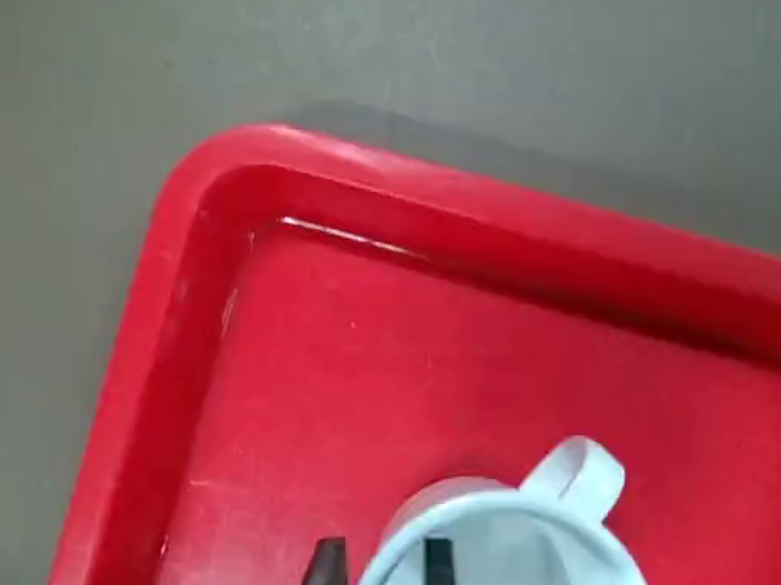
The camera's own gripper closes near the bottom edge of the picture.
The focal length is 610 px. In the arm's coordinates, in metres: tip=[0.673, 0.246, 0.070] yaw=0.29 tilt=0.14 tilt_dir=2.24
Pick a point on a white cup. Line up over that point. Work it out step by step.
White cup: at (533, 545)
Going straight down, the gripper lands at: (389, 568)
Offset right in the image ~ 0.042 m
Offset up in the image ~ -0.003 m
Image right, in the arm's axes = (cos(yaw), sin(yaw)) = (cos(0.29), sin(0.29)) = (0.958, 0.286)
Image up, in the arm's axes = (-sin(yaw), cos(yaw)) = (-0.286, 0.958)
Move = offset right * image right + offset up * image up = 0.042 * (0.958, 0.286) + (-0.003) * (-0.286, 0.958) = (0.041, 0.009) m
Target = tip + move = (0.673, 0.246) + (0.041, 0.009) = (0.714, 0.255) m
Distance to move = sqrt(0.041**2 + 0.009**2) = 0.042 m
Lined up already (within 0.02 m)? 0.042 >= 0.02, so no
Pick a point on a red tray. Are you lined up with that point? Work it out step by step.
Red tray: at (360, 323)
Going straight down, the gripper lands at: (389, 568)
Offset right in the image ~ -0.016 m
Offset up in the image ~ 0.068 m
Image right, in the arm's axes = (cos(yaw), sin(yaw)) = (cos(0.29), sin(0.29)) = (0.958, 0.286)
Image up, in the arm's axes = (-sin(yaw), cos(yaw)) = (-0.286, 0.958)
Move = offset right * image right + offset up * image up = -0.016 * (0.958, 0.286) + 0.068 * (-0.286, 0.958) = (-0.035, 0.061) m
Target = tip + move = (0.673, 0.246) + (-0.035, 0.061) = (0.638, 0.307) m
Distance to move = sqrt((-0.035)**2 + 0.061**2) = 0.070 m
Lined up (within 0.02 m)? 0.070 >= 0.02, so no
